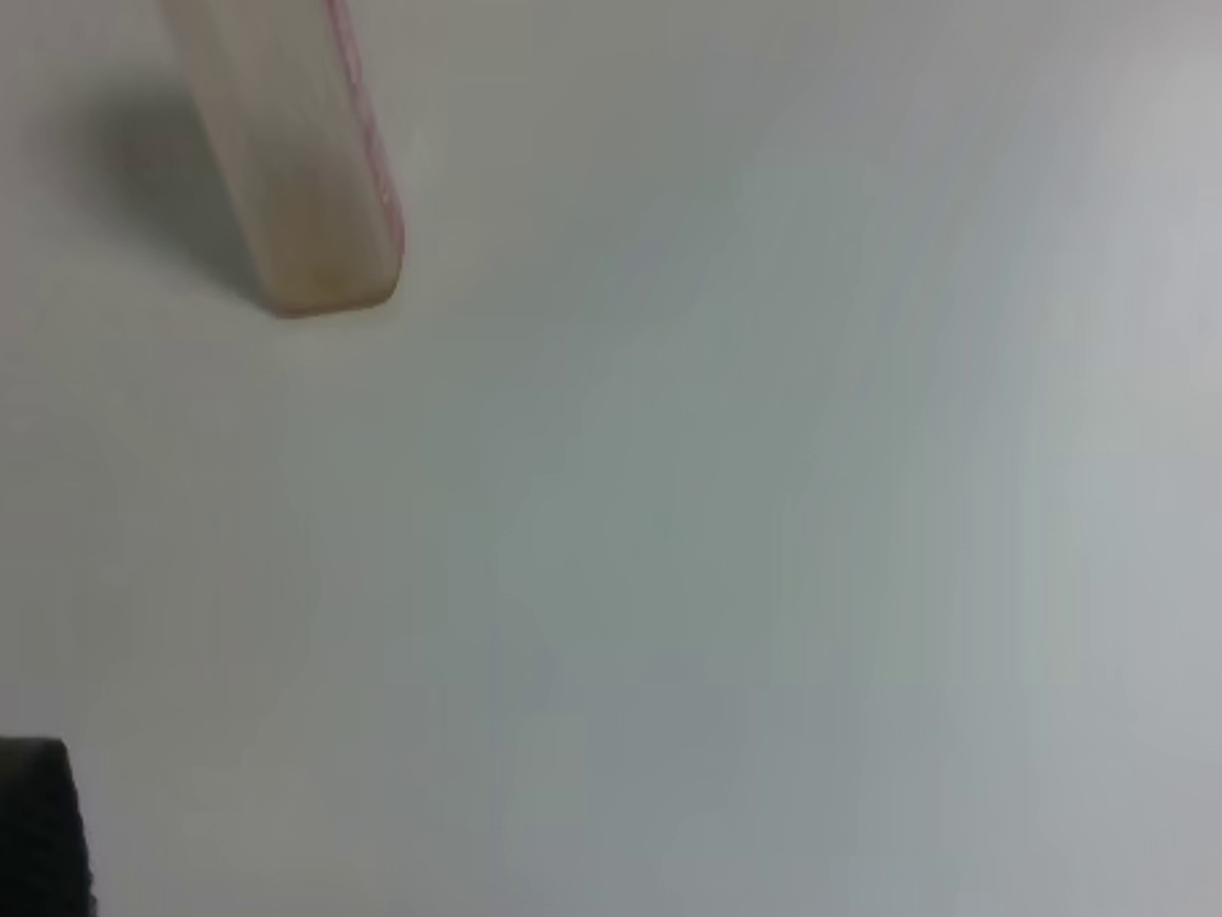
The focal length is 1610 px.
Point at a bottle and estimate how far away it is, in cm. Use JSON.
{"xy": [274, 81], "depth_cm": 39.6}
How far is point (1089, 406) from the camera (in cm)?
43.7
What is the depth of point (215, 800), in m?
0.371
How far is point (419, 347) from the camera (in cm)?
45.7
